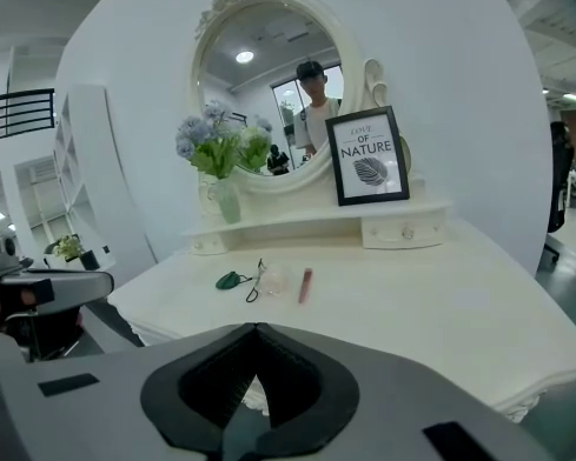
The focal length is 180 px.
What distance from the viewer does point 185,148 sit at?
328mm

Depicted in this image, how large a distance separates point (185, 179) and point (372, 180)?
25.78 inches

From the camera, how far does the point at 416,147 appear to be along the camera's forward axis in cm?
36.6

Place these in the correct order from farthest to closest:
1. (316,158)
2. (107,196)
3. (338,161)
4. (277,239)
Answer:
(107,196) → (277,239) → (316,158) → (338,161)

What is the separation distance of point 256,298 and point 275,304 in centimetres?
4.1

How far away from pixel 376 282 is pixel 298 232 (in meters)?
0.297

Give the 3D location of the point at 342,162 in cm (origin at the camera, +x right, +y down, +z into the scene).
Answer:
(12.4, -15.2, 38.8)

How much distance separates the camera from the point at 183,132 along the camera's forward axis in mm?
327

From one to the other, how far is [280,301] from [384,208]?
260 millimetres

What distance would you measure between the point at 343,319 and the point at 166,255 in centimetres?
103.1

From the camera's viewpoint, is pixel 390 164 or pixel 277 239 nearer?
pixel 390 164

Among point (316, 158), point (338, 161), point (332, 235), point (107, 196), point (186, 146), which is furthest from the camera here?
point (107, 196)

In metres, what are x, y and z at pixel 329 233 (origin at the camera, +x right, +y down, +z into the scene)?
(0.116, 0.008, 0.503)

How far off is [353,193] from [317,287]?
0.731ft

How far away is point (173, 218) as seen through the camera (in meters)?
0.743

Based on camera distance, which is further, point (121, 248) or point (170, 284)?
point (121, 248)

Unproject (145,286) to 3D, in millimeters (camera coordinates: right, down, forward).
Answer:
(-406, 162, 403)

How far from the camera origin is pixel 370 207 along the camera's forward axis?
356mm

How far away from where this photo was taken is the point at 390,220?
1.097 ft

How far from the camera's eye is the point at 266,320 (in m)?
0.239

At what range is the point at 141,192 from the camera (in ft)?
2.532

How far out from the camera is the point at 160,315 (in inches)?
10.75

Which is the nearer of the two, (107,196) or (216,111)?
(216,111)
